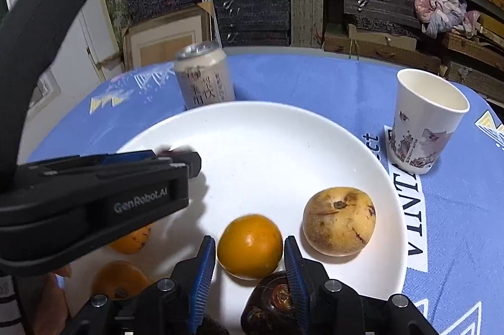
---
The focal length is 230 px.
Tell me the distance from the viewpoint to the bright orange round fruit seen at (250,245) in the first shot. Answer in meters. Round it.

0.11

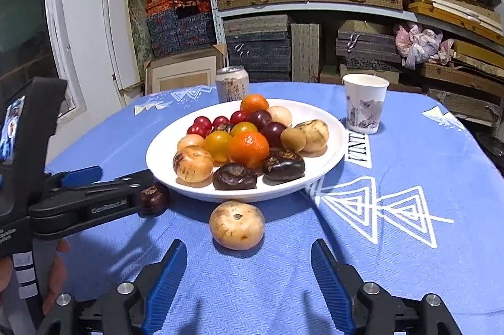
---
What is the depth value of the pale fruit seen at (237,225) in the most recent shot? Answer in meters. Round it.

0.17

